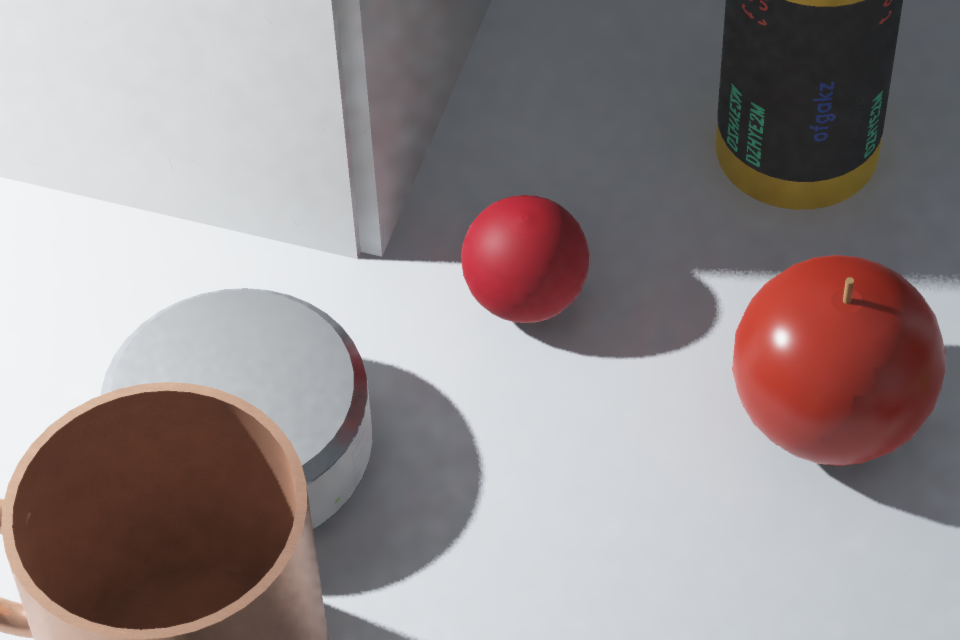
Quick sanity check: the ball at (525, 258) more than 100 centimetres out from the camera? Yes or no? no
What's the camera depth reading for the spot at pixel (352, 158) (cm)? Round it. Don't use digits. eighty-four centimetres
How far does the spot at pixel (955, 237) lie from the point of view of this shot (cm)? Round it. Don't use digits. eighty-eight centimetres
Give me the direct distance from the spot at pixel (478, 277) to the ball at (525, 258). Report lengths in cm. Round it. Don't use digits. two centimetres
